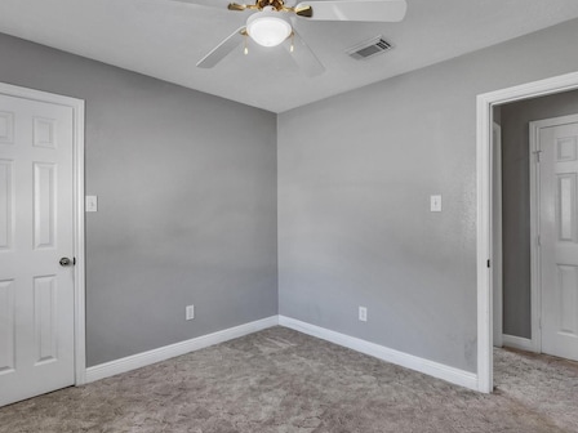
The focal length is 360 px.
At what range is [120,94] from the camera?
109 inches

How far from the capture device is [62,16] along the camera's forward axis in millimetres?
2010

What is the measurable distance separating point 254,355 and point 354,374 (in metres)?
0.87

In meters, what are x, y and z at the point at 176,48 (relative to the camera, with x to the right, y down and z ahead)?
(-0.79, -1.16, 2.44)

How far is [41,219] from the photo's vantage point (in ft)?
7.66

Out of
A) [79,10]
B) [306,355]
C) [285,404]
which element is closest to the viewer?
[79,10]

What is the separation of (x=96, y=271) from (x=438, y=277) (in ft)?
8.58

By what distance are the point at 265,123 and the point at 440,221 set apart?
2.08 m

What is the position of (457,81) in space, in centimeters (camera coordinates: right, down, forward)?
(122, -99, 278)

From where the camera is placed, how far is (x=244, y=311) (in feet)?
12.2

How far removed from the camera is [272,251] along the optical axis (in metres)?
4.05

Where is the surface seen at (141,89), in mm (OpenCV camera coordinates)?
(-1227, -1048, 2884)

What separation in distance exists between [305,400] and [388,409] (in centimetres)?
54

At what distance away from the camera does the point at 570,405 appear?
251cm

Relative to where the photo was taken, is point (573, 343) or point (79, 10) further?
point (573, 343)

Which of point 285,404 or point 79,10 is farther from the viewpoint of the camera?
point 285,404

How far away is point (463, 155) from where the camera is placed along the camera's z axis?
2.75 metres

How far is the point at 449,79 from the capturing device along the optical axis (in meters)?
2.82

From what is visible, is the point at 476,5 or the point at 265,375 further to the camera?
the point at 265,375

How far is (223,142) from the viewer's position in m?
3.53

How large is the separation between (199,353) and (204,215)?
4.12 feet

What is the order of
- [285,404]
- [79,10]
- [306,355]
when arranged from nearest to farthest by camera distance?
[79,10]
[285,404]
[306,355]

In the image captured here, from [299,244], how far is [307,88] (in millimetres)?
1571
